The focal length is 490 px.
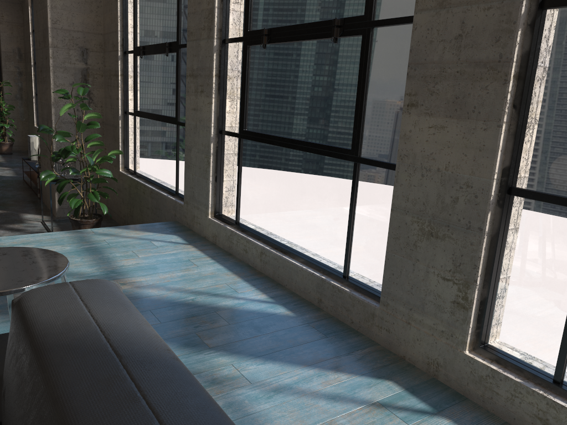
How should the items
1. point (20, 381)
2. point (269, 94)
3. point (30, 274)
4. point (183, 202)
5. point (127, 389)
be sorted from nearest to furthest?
point (127, 389), point (20, 381), point (30, 274), point (269, 94), point (183, 202)

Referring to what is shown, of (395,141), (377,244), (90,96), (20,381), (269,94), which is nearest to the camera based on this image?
(20,381)

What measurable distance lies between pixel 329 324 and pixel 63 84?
4508mm

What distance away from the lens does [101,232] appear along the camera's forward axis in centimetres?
372

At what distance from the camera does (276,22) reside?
2.89 m

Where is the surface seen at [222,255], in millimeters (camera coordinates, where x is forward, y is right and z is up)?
(3361, -415, -298)

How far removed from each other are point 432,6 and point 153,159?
135 inches

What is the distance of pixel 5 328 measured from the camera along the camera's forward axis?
2.19 meters

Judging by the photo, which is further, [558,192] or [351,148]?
[351,148]

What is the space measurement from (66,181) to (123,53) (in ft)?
5.05

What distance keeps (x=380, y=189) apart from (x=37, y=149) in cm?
665

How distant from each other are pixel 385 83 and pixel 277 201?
1077 millimetres

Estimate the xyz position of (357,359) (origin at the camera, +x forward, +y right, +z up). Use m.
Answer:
(2.12, 0.32, -0.64)

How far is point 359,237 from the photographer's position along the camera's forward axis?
244 centimetres

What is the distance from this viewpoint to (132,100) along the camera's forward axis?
16.8ft

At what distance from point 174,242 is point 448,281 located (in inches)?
86.5

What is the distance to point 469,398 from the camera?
1887mm

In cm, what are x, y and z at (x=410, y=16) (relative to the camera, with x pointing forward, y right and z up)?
(206, 53, 82)

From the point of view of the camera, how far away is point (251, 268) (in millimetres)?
3153

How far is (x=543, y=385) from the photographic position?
169 centimetres

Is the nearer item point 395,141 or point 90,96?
point 395,141

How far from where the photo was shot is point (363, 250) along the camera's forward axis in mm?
2418

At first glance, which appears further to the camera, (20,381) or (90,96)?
(90,96)
